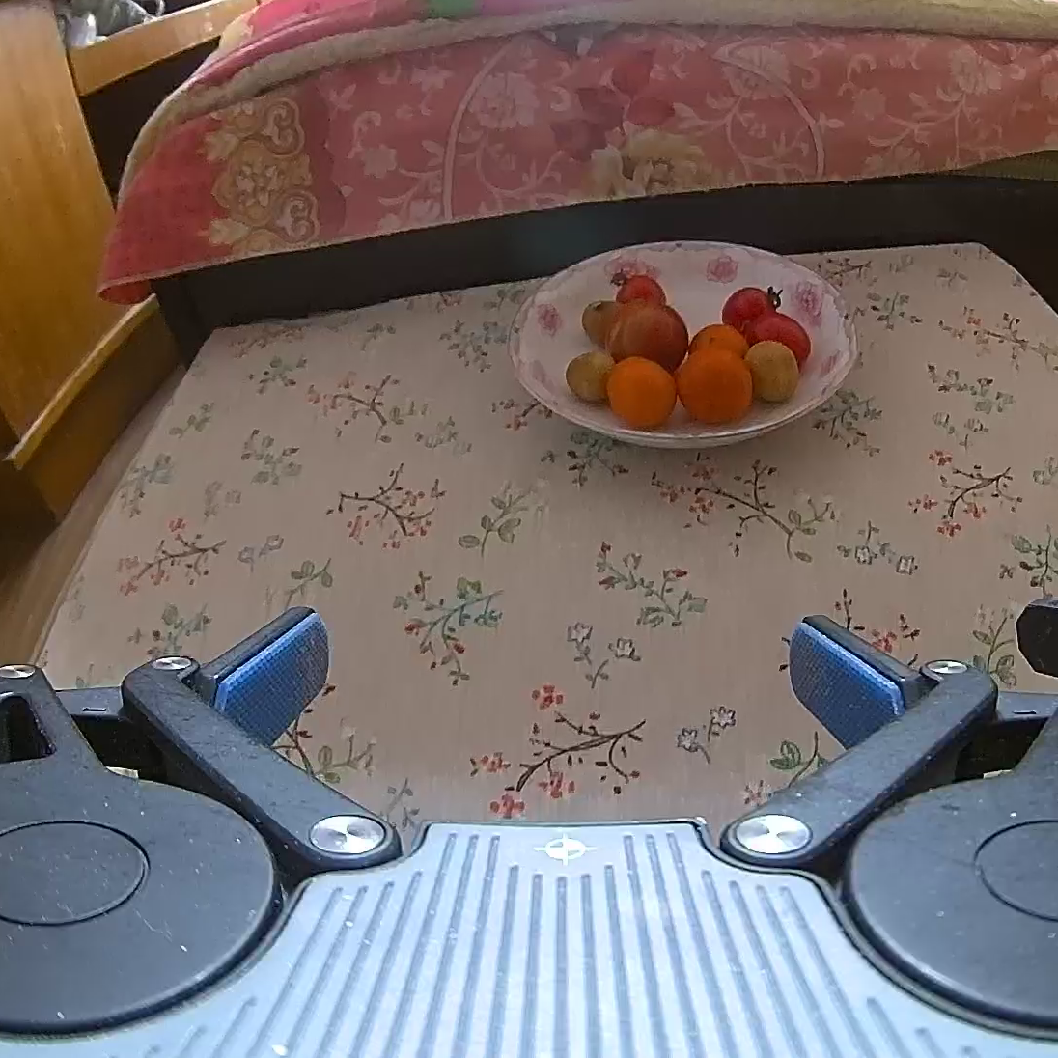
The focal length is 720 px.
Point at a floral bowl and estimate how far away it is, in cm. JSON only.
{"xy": [697, 275], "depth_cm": 42.4}
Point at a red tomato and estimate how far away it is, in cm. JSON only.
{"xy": [777, 327], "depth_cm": 35.4}
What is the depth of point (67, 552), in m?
0.713
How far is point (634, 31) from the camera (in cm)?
40.4
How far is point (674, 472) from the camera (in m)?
0.333
